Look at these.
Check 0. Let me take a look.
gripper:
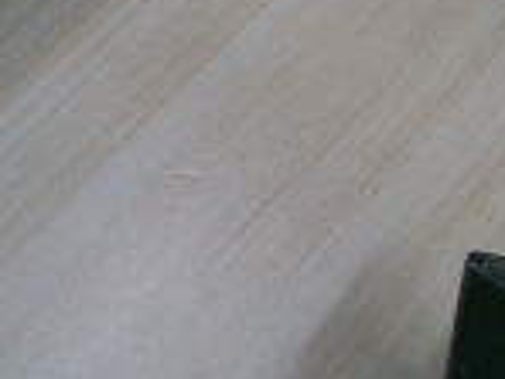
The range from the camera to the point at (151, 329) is 10.9 centimetres.
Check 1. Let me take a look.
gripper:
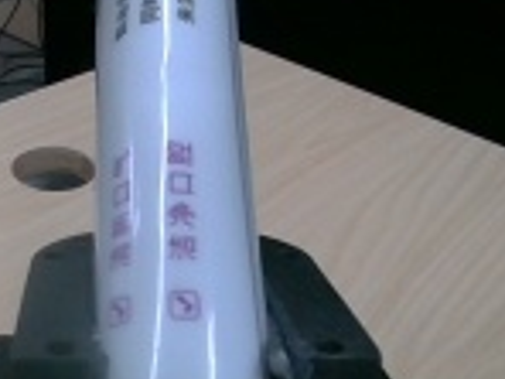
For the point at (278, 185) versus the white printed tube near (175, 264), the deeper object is the point at (278, 185).
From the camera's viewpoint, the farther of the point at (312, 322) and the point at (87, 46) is the point at (87, 46).
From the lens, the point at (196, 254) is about 8.3 centimetres away.
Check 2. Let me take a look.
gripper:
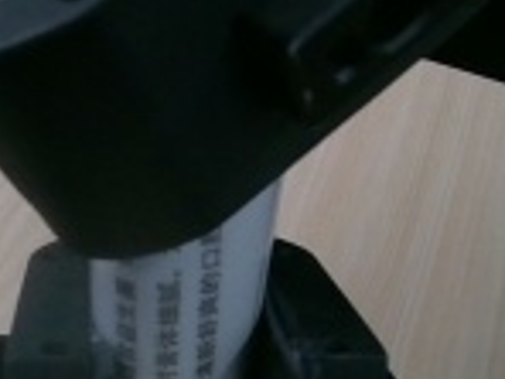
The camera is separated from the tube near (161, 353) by 7.7 centimetres.
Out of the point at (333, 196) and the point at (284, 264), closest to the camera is the point at (284, 264).
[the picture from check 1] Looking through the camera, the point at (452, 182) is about 49.2 centimetres away.
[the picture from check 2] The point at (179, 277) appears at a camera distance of 7.4 centimetres.
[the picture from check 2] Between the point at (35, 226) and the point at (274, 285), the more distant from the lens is the point at (35, 226).
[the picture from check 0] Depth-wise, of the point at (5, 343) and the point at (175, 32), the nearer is the point at (5, 343).
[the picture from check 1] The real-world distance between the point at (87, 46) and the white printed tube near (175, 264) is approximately 133.7 centimetres.
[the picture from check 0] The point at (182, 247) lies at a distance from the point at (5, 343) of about 3.2 centimetres.
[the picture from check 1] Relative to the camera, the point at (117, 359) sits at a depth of 7.8 centimetres.
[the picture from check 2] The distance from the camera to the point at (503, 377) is 29.7 centimetres.
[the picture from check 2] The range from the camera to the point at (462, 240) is 35.0 centimetres.
